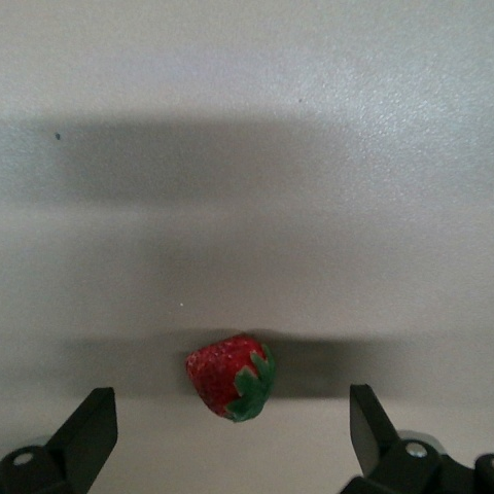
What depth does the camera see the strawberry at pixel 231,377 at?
Estimated at 0.151 m.
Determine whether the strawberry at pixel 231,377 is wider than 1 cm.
yes
